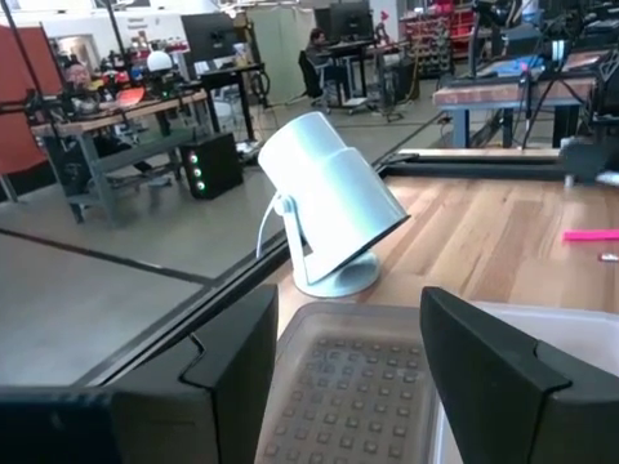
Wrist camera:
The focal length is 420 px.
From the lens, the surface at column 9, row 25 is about 3.87 m away.
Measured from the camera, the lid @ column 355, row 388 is 0.33 m away.
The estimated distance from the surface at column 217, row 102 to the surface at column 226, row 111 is 0.15 m.
